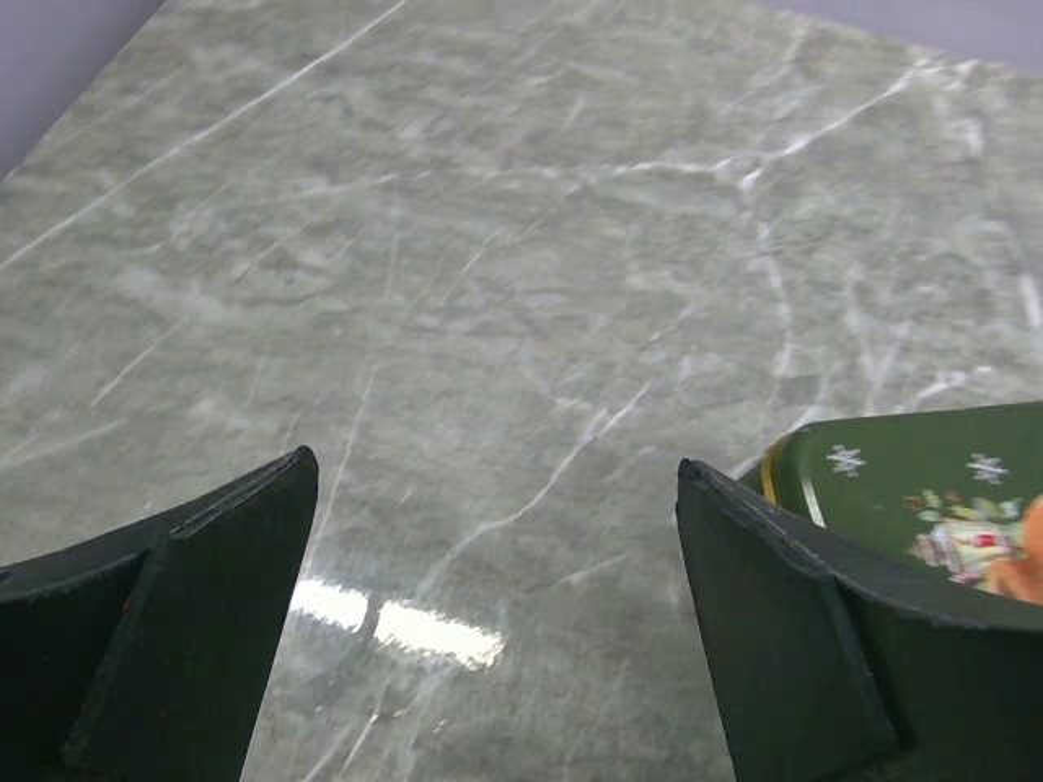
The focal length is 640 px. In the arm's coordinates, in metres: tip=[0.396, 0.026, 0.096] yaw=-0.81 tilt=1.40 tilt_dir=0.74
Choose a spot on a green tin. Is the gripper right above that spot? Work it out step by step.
Green tin: at (932, 489)
Where the gripper would land: (477, 563)
Error right in the image ≈ 0.125 m
Error up in the image ≈ 0.008 m
Image right, in the arm's axes = (cos(yaw), sin(yaw)) = (cos(-0.81), sin(-0.81)) = (0.689, -0.724)
Image up, in the arm's axes = (-sin(yaw), cos(yaw)) = (0.724, 0.689)
Move = error right × image right + error up × image up = 0.125 × (0.689, -0.724) + 0.008 × (0.724, 0.689) = (0.092, -0.085) m
Target = tip + move = (0.396, 0.026) + (0.092, -0.085) = (0.488, -0.059) m
Length of the move = √(0.092² + (-0.085)²) = 0.125 m
Lined up (within 0.02 m)? 0.125 ≥ 0.02, so no
